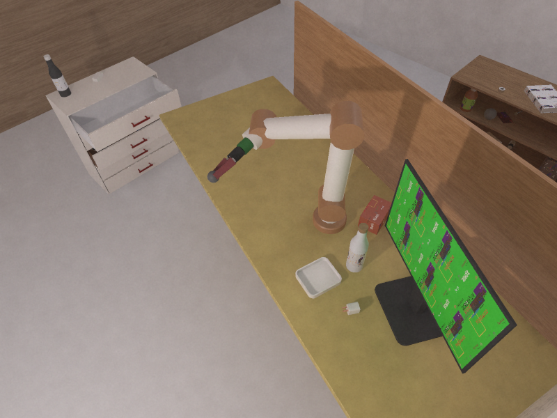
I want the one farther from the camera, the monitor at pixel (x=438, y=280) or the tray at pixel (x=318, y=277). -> tray
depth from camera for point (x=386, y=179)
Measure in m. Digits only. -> 1.90
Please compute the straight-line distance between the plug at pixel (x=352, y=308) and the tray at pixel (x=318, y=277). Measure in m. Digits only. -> 0.17
